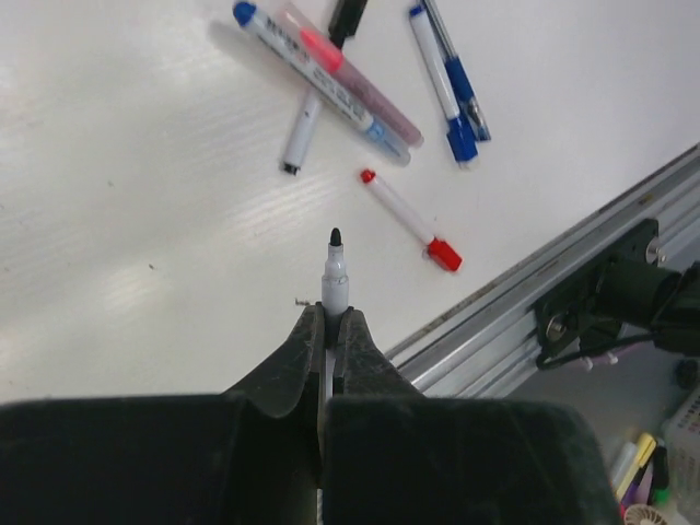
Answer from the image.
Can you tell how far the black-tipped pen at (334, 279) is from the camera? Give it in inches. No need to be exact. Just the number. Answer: 5
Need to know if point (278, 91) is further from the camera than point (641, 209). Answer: No
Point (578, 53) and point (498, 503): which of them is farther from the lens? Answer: point (578, 53)
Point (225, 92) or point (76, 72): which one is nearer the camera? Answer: point (76, 72)
